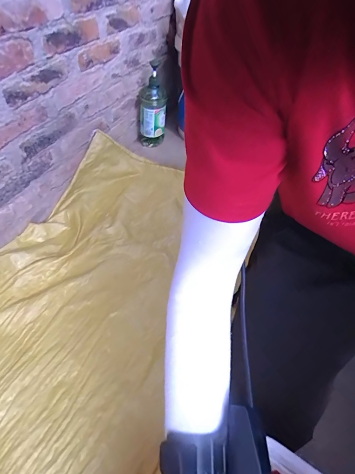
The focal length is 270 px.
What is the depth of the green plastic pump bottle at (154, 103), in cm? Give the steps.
Opposite edges: (153, 59), (152, 147)
Physical size ≈ 30.8 cm
Apparent size = √((153 - 152)² + (147 - 59)²) = 88 px
Depth = focal length × physical size / apparent size = 270 × 30.8 / 88 = 94.5 cm
